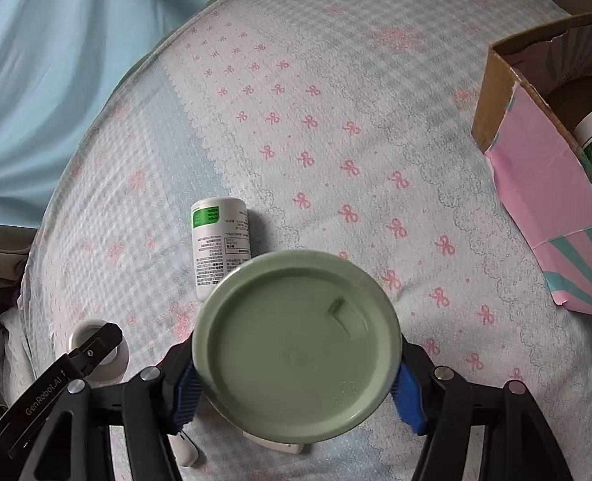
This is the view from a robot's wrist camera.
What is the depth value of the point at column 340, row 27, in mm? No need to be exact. 237 millimetres.
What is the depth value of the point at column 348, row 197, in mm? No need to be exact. 211 millimetres.
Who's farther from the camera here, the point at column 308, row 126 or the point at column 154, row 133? The point at column 154, row 133.
